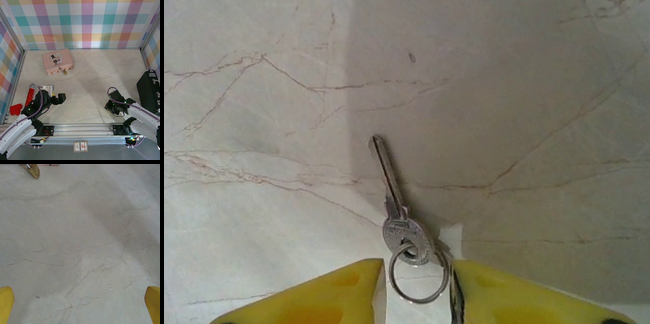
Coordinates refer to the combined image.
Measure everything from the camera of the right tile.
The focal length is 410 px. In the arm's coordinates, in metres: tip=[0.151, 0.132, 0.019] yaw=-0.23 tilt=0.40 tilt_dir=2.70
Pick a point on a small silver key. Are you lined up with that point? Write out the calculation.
Small silver key: at (392, 193)
Going straight down, the gripper lands at: (431, 255)
Offset right in the image ≈ -0.010 m
Offset up in the image ≈ 0.016 m
Image right, in the arm's axes = (cos(yaw), sin(yaw)) = (cos(-0.23), sin(-0.23)) = (0.974, -0.228)
Image up, in the arm's axes = (-sin(yaw), cos(yaw)) = (0.228, 0.974)
Move = offset right × image right + offset up × image up = -0.010 × (0.974, -0.228) + 0.016 × (0.228, 0.974) = (-0.006, 0.018) m
New position = tip + move = (0.151, 0.132) + (-0.006, 0.018) = (0.145, 0.150) m
Distance to move = √((-0.006)² + 0.018²) = 0.019 m
Lined up (within 0.02 m)? 0.019 < 0.02, so yes
